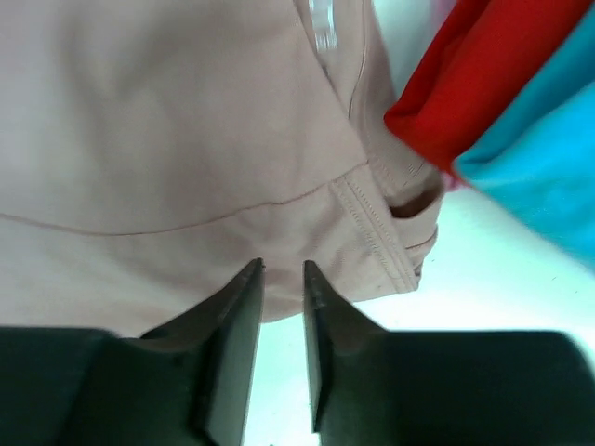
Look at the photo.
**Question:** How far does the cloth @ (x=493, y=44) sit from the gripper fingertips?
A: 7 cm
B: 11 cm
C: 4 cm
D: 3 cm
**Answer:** B

